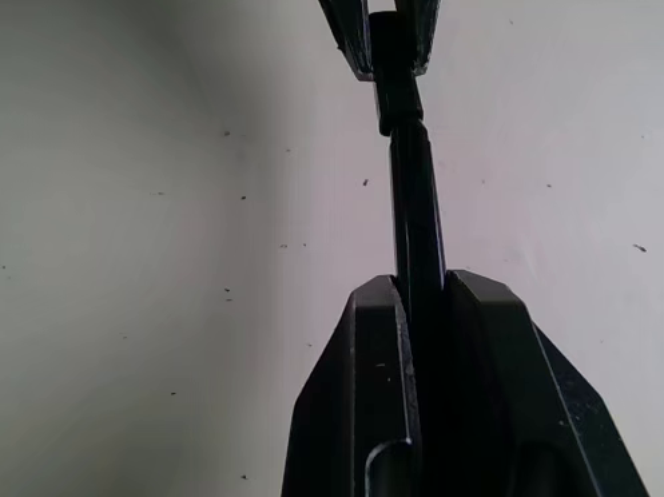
- Find the depth of pixel (111, 286). (Unit: centimetres) Digits only.
= 12.5
- What depth does the camera see pixel (247, 245) at? (Unit: centimetres) Digits only.
= 13.4
- Which is closest to the camera between pixel (131, 209) and pixel (202, 484)?
= pixel (202, 484)
